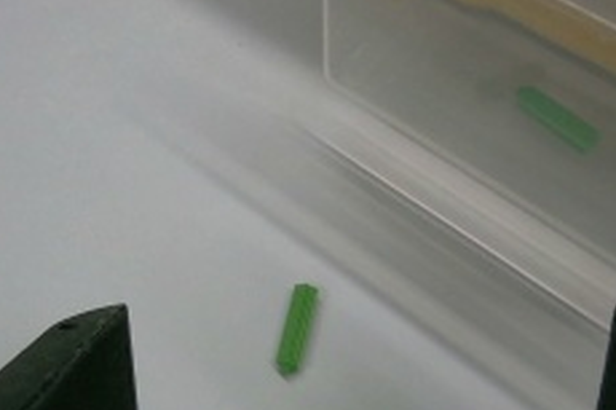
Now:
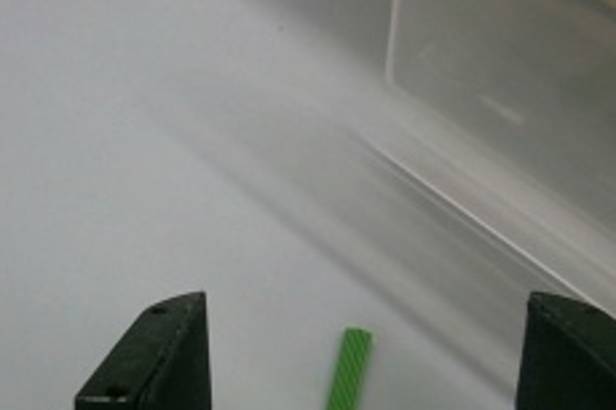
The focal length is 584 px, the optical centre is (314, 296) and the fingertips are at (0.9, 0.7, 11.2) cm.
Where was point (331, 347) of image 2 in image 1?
[283, 302]
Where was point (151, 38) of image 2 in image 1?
[128, 52]
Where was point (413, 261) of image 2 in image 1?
[355, 230]
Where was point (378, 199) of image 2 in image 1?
[323, 180]
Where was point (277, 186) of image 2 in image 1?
[236, 172]
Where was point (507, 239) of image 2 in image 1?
[435, 212]
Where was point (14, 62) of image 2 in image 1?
[4, 68]
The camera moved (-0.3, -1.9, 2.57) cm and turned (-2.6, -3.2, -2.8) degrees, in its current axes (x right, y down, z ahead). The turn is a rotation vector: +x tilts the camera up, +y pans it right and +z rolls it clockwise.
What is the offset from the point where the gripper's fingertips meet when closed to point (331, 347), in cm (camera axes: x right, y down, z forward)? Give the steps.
In image 1: (283, 302)
Lens distortion: small
With the camera's turn undone = (283, 302) rotated by (2.6, 3.2, 2.8) degrees = (316, 275)
Disparity in y = 275 − 347 = -72 px
Pixels from centre = 275 − 296 = -21 px
Depth = (focal length × move down − pixels from centre × move ahead) / disparity = (584 × (-1.9) − (-21) × 2.57) / (-72) = (-1109.6 − (-53.97)) / (-72) = -1055.63 / (-72) = 14.7 cm
Right of the camera = (x − centre x) × depth / focal length = (331 − 314) × 14.7 / 584 = 0.4 cm
Down from the camera = (y − centre y) × depth / focal length = (347 − 296) × 14.7 / 584 = 1.3 cm
From the fingertips = (right, down, depth) − fingertips = (0.4, 1.3, 14.7) − (0.9, 0.7, 11.2) = (-0.5, 0.6, 3.5) cm
Between the fingers? no
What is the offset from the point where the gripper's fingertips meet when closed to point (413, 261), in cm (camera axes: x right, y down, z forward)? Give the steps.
In image 1: (355, 230)
Lens distortion: small
With the camera's turn undone = (355, 230) rotated by (2.6, 3.2, 2.8) degrees = (392, 205)
Disparity in y = 205 − 261 = -56 px
Pixels from centre = 205 − 296 = -91 px
Depth = (focal length × move down − pixels from centre × move ahead) / disparity = (584 × (-1.9) − (-91) × 2.57) / (-56) = (-1109.6 − (-233.87)) / (-56) = -875.73 / (-56) = 15.6 cm
Right of the camera = (x − centre x) × depth / focal length = (413 − 314) × 15.6 / 584 = 2.6 cm
Down from the camera = (y − centre y) × depth / focal length = (261 − 296) × 15.6 / 584 = -0.9 cm
From the fingertips = (right, down, depth) − fingertips = (2.6, -0.9, 15.6) − (0.9, 0.7, 11.2) = (1.7, -1.6, 4.4) cm
Between the fingers? no
